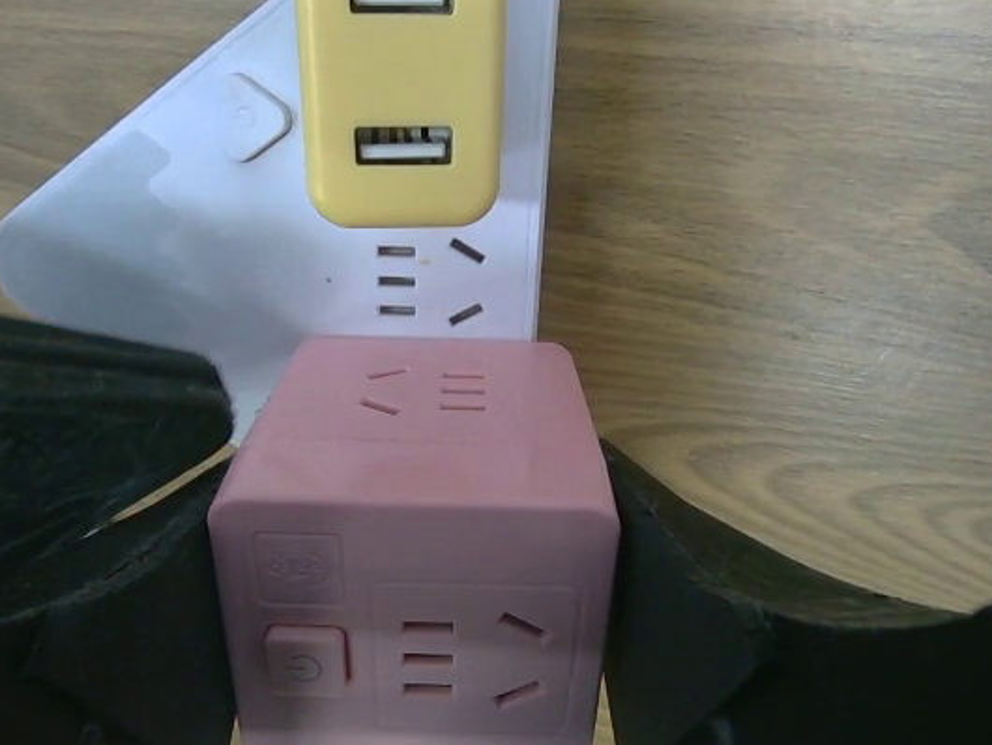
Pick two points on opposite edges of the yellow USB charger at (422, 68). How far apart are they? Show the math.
True size ≈ 2.5 cm
Edges: (300, 68), (504, 68)
Size in the image = 504 - 300 = 204 px
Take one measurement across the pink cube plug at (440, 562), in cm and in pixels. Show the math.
True size ≈ 5.7 cm
Edges: (215, 556), (615, 567)
Size in the image = √((615 - 215)² + (567 - 556)²) = 400 px
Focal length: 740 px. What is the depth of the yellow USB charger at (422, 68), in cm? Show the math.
Depth = focal length × true size / size in the image = 740 × 2.5 / 204 = 9.1 cm
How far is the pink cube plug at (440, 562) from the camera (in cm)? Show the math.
Depth = focal length × true size / size in the image = 740 × 5.7 / 400 = 10.5 cm
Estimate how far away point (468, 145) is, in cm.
9.5
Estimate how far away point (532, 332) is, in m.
0.154
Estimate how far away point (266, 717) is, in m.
0.114
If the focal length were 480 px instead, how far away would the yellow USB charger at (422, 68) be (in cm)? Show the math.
Depth = focal length × true size / size in the image = 480 × 2.5 / 204 = 5.9 cm
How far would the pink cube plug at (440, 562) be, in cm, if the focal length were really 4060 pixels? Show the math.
Depth = focal length × true size / size in the image = 4060 × 5.7 / 400 = 57.9 cm
